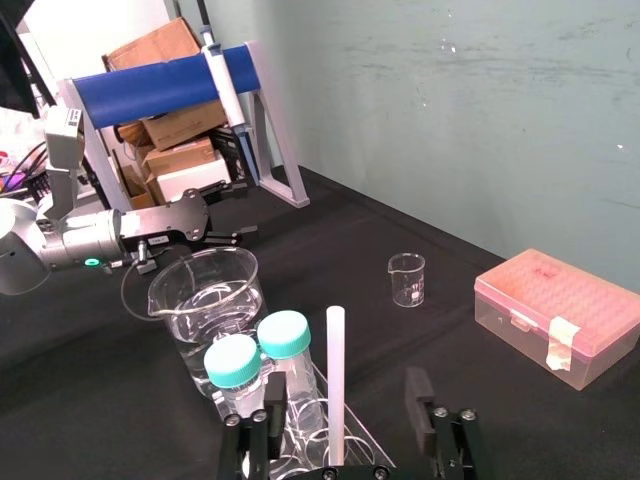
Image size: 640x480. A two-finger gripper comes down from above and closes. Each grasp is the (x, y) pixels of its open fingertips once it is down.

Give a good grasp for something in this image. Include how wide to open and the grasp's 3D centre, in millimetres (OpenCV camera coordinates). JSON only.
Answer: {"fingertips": [[380, 285], [434, 284]], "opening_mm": 59, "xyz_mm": [94, 44, 445]}

